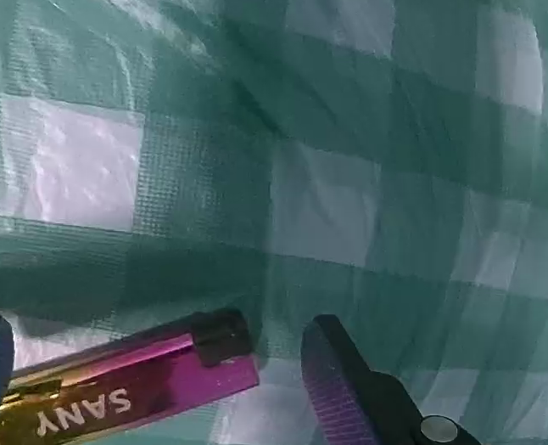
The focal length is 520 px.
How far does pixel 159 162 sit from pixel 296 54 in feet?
0.151

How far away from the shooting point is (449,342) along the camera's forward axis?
0.553ft

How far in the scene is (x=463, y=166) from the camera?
0.158 metres

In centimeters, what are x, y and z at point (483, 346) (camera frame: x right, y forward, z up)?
(7.7, 17.5, -4.4)

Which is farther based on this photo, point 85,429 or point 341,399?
point 85,429

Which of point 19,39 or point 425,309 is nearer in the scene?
point 19,39

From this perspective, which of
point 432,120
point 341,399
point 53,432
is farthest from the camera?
point 432,120

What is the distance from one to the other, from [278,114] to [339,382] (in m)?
0.070

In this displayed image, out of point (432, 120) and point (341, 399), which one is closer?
point (341, 399)

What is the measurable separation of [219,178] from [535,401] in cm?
16.5

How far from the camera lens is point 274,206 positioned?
139 mm

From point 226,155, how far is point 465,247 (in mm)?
85

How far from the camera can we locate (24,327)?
0.401 feet

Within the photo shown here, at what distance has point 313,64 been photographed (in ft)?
0.445

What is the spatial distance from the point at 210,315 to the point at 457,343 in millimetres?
89

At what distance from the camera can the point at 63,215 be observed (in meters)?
0.121

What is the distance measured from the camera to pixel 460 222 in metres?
0.161

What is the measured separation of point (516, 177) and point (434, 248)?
4.1 cm

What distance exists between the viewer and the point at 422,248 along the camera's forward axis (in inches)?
6.20

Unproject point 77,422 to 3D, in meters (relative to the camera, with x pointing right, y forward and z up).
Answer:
(-0.048, 0.121, -0.052)

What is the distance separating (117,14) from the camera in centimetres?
11.7

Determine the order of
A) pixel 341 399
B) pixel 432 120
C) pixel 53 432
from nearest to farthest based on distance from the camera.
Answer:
pixel 341 399
pixel 53 432
pixel 432 120

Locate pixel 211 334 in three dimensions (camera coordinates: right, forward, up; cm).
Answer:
(-1.5, 13.1, -2.8)
